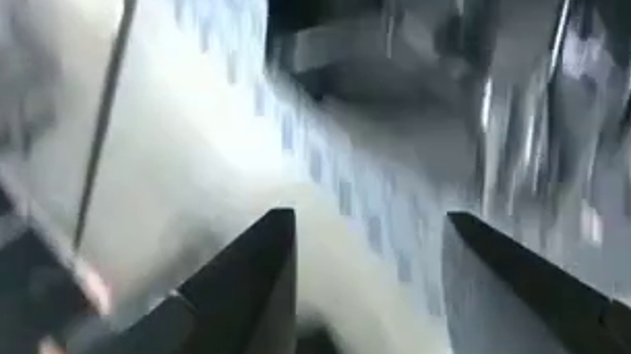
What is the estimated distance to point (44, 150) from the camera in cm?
381.6

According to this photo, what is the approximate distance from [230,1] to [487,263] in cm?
16.6

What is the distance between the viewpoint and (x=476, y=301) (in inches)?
3.57

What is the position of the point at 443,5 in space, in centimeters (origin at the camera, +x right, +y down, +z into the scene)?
(3.1, -4.2, 16.1)

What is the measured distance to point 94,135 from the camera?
3.16m

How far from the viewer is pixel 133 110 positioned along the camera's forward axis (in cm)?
270.0

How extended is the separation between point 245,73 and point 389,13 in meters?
0.09

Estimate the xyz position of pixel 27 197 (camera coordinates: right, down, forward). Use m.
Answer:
(-1.816, 0.125, 4.240)

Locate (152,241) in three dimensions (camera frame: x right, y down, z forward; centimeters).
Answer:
(-81.8, 31.5, 338.2)

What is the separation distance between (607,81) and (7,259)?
171.74 inches

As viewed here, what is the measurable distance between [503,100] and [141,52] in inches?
91.85

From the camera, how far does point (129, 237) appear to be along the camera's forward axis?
360.5 centimetres

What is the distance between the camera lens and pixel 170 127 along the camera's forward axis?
2525 mm

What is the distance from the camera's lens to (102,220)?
3.77 metres

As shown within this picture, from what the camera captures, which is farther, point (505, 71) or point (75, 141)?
point (75, 141)

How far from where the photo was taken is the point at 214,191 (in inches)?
101.32

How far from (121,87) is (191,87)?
0.54 meters

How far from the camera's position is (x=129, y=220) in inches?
136.26

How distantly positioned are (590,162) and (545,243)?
0.03 metres
